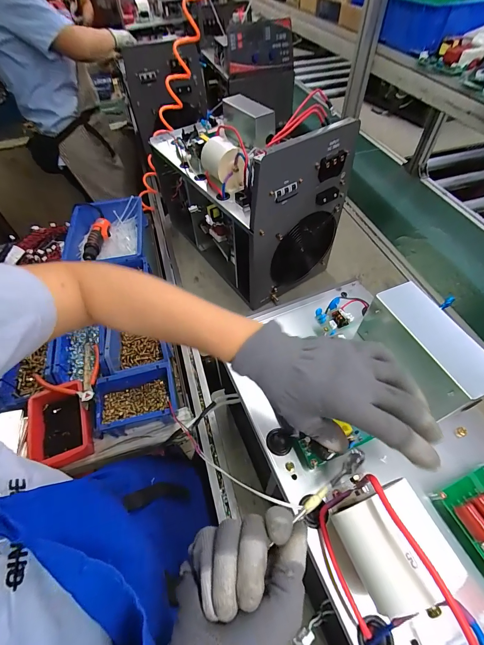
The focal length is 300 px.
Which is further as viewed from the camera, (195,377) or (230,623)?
(195,377)

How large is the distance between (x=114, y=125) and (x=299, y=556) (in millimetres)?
1801

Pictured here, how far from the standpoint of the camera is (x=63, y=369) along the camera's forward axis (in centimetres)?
62.3

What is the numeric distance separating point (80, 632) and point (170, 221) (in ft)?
3.264

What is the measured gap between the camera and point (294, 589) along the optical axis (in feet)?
0.693

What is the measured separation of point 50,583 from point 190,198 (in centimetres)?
80.0

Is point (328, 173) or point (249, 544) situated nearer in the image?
point (249, 544)

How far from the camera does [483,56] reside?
59.7 cm

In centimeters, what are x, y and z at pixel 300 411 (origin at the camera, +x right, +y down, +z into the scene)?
(5.0, 7.6, 25.4)

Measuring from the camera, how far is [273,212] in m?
0.568

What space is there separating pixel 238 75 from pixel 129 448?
1252mm

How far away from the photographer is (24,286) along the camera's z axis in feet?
0.797

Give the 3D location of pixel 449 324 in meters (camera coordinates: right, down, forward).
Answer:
(0.234, 0.002, 0.337)

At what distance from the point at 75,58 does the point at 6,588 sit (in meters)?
1.345

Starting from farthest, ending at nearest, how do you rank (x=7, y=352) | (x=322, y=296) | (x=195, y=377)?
(x=195, y=377)
(x=322, y=296)
(x=7, y=352)

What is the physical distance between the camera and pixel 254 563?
0.211m

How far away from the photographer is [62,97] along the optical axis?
3.405 feet

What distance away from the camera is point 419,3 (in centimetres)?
66.1

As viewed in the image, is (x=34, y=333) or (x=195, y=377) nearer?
(x=34, y=333)

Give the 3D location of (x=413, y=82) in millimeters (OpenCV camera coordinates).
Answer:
(396, -556, 688)

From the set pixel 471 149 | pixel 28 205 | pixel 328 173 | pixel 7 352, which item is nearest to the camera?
pixel 7 352

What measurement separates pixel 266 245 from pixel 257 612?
562 mm

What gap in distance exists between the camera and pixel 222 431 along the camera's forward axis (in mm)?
602
